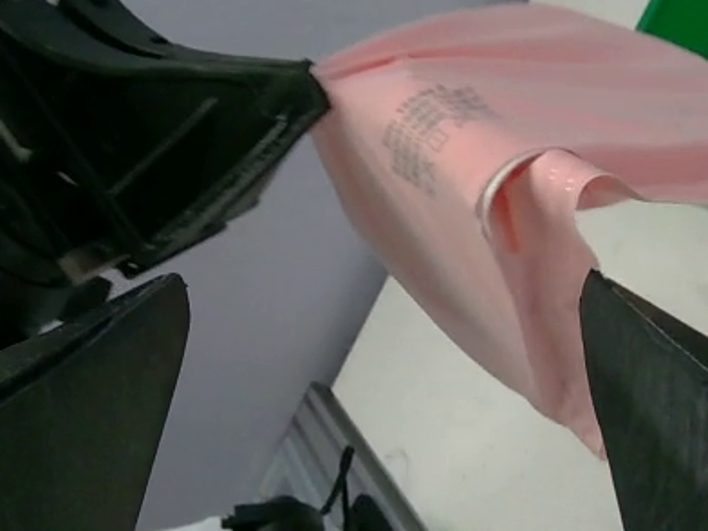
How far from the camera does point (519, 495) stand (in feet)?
1.71

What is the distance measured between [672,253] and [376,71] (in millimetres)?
347

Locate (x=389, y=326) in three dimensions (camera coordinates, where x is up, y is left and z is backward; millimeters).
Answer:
(-63, -38, -760)

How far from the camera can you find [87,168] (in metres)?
0.23

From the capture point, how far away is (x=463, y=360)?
2.065 ft

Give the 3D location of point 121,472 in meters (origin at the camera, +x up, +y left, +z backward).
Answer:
(-0.034, 0.038, -0.123)

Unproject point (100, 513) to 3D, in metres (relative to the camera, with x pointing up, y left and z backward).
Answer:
(-0.038, 0.039, -0.115)

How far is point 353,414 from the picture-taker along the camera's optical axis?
75.4cm

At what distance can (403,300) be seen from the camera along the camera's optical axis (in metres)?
0.75

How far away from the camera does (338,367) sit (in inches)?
33.67

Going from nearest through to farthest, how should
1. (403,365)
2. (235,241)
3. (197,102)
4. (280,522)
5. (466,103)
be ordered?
(466,103), (197,102), (280,522), (403,365), (235,241)

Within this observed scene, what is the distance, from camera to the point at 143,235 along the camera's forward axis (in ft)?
0.78

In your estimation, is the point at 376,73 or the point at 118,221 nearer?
the point at 376,73

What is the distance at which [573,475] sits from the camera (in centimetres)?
48.3

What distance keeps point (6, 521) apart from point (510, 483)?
48.8cm

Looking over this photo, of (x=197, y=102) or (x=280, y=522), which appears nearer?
(x=197, y=102)

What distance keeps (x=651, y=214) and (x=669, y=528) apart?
445 mm

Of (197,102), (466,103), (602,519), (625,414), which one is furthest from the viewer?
(602,519)

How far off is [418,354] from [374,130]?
0.52 meters

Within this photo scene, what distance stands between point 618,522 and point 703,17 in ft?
1.17

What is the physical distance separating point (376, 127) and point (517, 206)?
50mm

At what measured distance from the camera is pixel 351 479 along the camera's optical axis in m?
0.70
